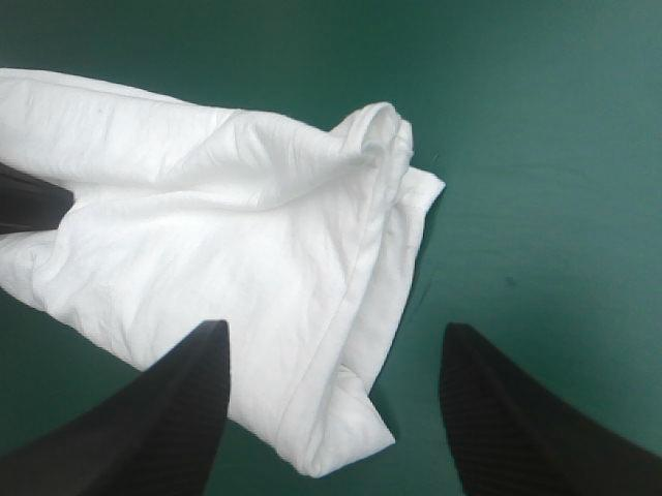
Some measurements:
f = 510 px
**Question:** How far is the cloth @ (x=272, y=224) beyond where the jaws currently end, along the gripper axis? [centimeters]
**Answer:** ~14.7 centimeters

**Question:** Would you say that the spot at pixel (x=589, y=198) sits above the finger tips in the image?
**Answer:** yes

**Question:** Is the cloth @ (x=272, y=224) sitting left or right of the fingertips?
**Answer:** left

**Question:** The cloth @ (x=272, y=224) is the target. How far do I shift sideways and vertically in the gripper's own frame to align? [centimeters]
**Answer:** left 3.2 centimeters, down 2.1 centimeters

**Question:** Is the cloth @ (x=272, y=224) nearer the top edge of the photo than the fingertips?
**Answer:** yes

